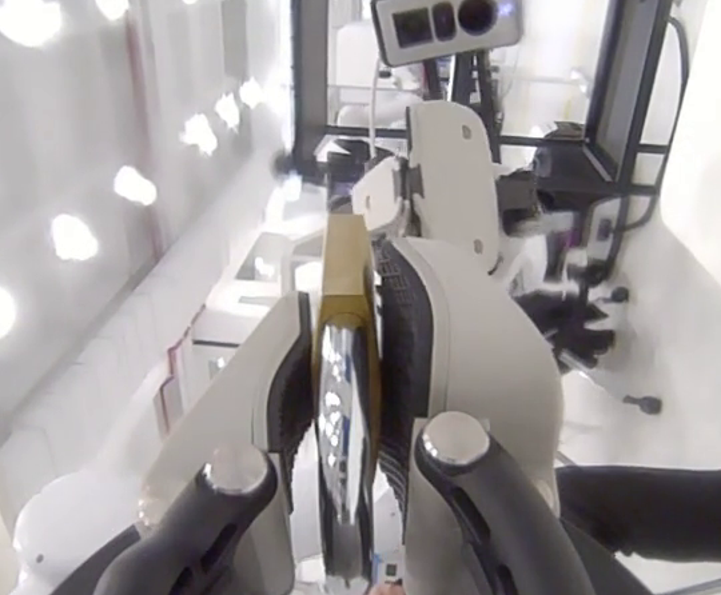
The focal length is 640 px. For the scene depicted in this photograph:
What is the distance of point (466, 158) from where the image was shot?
21.6cm

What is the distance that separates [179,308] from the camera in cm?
540.3

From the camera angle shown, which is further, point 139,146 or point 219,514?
point 139,146

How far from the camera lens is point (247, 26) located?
5.611m

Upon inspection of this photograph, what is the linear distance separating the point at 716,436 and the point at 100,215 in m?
4.569

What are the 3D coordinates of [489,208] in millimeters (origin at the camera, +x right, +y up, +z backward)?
(43, 30, -220)

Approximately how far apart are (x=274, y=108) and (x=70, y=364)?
295.4 centimetres

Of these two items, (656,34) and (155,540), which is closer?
(155,540)

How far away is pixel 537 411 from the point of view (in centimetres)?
10.0

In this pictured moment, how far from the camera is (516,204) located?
24.0cm

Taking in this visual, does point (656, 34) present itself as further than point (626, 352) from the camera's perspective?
No

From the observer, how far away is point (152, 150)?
5.396 meters

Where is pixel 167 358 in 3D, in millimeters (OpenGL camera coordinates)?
(-1576, -504, -5178)

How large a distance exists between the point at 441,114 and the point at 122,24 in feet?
18.275

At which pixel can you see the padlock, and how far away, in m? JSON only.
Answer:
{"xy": [343, 298], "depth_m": 0.104}

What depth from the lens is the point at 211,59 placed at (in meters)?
5.657

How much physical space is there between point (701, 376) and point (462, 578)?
201.6cm

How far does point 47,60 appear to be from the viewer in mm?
4323
